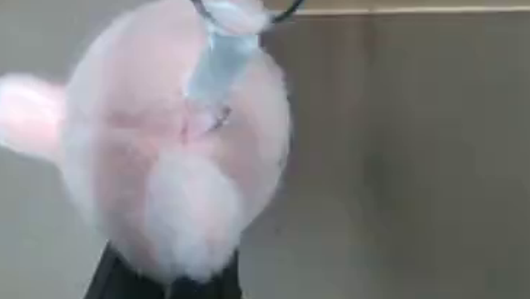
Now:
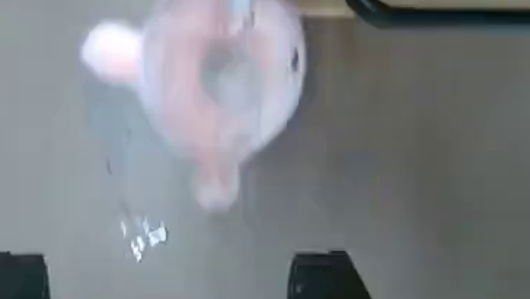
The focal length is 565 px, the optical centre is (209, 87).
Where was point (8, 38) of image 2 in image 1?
[12, 59]
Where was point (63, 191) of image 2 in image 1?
[79, 218]
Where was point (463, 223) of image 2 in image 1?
[500, 221]
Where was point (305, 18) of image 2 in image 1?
[322, 19]
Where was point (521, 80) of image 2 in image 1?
out of view
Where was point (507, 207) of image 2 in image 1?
out of view
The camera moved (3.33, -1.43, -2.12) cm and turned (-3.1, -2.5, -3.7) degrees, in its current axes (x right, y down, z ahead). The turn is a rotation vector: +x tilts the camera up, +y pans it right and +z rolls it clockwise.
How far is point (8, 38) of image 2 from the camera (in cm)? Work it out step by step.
In image 1: (12, 59)
Lens distortion: small
With the camera's turn undone = (12, 59) rotated by (3.1, 2.5, 3.7) degrees = (42, 17)
Parallax in x = 42 − 8 = 34 px
Pixels from centre = 42 − 209 = -167 px
Depth = (focal length × move right − pixels from centre × move ahead) / parallax = (565 × 3.33 − (-167) × (-2.12)) / 34 = (1881.45 − 354.04) / 34 = 1527.41 / 34 = 44.9 cm
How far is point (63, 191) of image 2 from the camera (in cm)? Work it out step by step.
In image 1: (79, 218)
Lens distortion: small
With the camera's turn undone = (79, 218) rotated by (3.1, 2.5, 3.7) degrees = (99, 177)
Parallax in x = 99 − 63 = 36 px
Pixels from centre = 99 − 209 = -110 px
Depth = (focal length × move right − pixels from centre × move ahead) / parallax = (565 × 3.33 − (-110) × (-2.12)) / 36 = (1881.45 − 233.2) / 36 = 1648.25 / 36 = 45.8 cm
